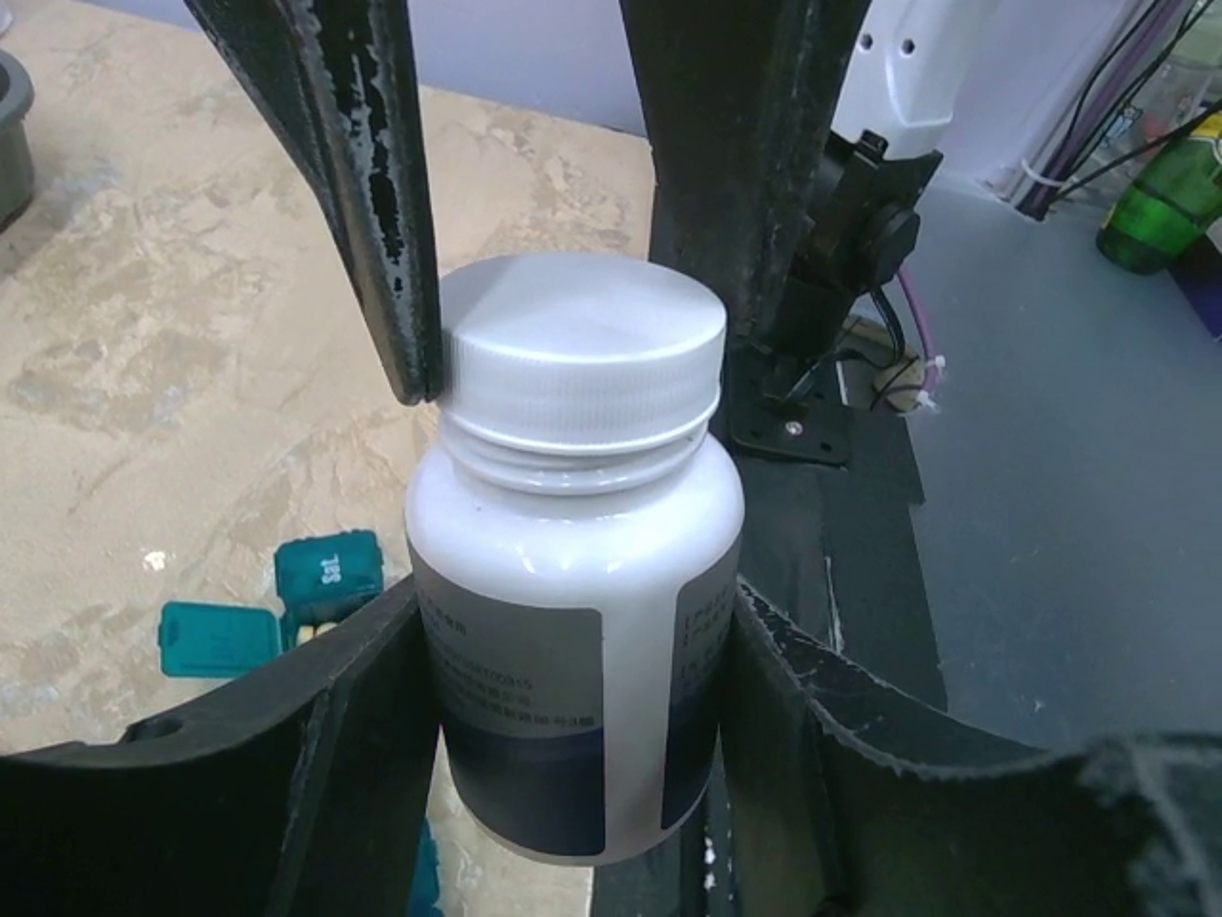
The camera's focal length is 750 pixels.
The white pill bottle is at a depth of 92 millimetres.
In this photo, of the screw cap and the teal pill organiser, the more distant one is the teal pill organiser.
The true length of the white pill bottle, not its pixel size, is 97 millimetres.
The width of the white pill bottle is 46 millimetres.
